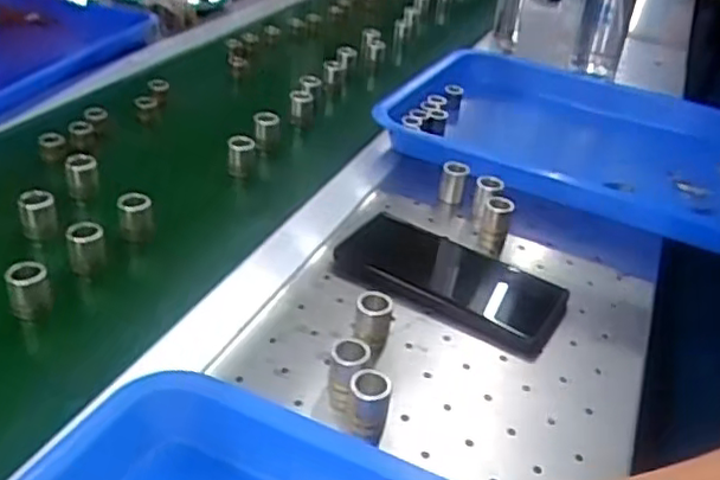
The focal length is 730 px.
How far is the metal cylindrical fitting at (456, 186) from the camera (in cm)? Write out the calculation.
Edges: (457, 161), (449, 205)
Real size ≈ 4.0 cm
Size in pixels = √((457 − 449)² + (205 − 161)²) = 45 px
Distance from the camera = focal length × real size / size in pixels = 730 × 4.0 / 45 = 64.9 cm
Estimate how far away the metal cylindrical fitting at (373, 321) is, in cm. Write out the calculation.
Edges: (380, 292), (372, 358)
Real size ≈ 4.3 cm
Size in pixels = √((380 − 372)² + (358 − 292)²) = 66 px
Distance from the camera = focal length × real size / size in pixels = 730 × 4.3 / 66 = 47.6 cm
